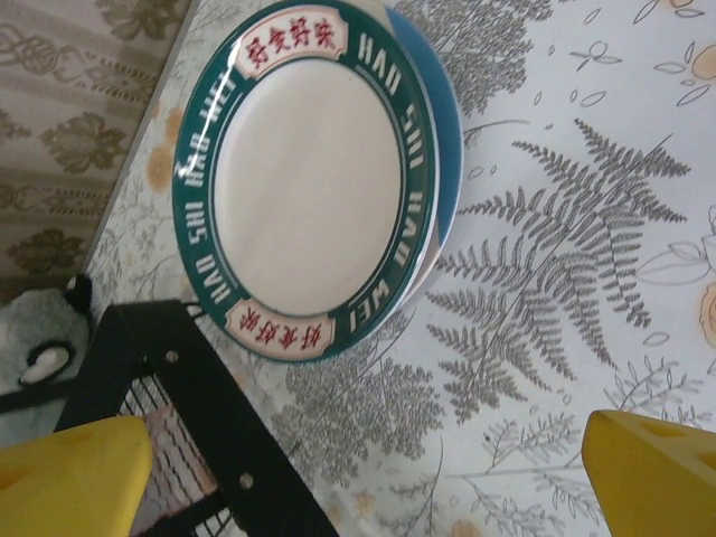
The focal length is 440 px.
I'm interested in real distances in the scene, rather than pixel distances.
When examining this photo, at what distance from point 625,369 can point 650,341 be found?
1.6cm

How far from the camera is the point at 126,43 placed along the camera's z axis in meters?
0.370

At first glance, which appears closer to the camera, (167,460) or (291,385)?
(291,385)

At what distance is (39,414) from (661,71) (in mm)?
574

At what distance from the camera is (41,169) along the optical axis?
0.404 metres

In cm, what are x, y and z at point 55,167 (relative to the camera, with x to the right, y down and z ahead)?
(-29.0, -9.6, 40.9)

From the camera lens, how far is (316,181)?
258 mm

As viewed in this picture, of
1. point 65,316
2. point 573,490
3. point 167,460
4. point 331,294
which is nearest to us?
point 573,490

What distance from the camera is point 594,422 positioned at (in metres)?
0.091

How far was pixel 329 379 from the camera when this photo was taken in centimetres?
28.2

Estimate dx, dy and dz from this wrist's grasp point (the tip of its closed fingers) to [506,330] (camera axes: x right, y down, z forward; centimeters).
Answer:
(7.1, -0.5, 12.3)

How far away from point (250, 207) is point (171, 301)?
10.5 centimetres

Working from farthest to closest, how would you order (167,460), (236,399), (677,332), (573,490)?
(167,460) → (236,399) → (573,490) → (677,332)

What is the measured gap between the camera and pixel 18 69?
0.337 metres

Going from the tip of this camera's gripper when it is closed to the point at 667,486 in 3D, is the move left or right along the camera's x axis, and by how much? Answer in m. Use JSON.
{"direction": "right", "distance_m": 0.048}

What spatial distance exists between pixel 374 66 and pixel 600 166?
0.116 metres

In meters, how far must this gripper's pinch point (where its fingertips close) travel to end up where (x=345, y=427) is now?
0.195

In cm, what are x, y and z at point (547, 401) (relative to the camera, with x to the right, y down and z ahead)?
(8.9, 6.3, 20.6)

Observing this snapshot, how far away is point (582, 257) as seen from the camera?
7.69 inches

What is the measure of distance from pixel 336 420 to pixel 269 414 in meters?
0.061

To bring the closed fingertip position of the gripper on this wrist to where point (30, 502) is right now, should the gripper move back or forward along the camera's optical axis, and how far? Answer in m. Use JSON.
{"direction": "back", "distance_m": 0.031}

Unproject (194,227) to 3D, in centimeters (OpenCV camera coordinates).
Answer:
(-11.6, -2.8, 30.1)

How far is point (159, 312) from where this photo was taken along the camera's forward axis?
316mm

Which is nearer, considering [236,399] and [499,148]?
[499,148]

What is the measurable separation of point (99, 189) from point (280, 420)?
1.066 feet

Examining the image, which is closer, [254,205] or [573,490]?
[573,490]

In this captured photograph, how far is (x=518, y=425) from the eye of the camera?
0.214 m
